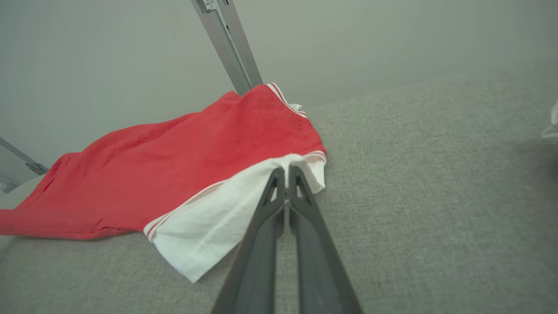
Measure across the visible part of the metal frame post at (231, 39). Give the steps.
Real size ≈ 7.6 cm
Endpoints: (215, 48), (244, 33)
Size in the image = √((244 − 215)² + (48 − 33)²) = 33 px
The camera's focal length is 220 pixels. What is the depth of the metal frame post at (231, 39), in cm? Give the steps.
Distance from the camera = focal length × real size ÷ size in the image = 220 × 7.6 ÷ 33 = 50.7 cm
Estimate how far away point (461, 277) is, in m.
0.11
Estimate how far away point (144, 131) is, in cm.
30.5
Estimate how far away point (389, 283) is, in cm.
11.8
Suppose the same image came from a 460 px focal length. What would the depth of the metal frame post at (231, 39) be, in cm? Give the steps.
Distance from the camera = focal length × real size ÷ size in the image = 460 × 7.6 ÷ 33 = 105.9 cm
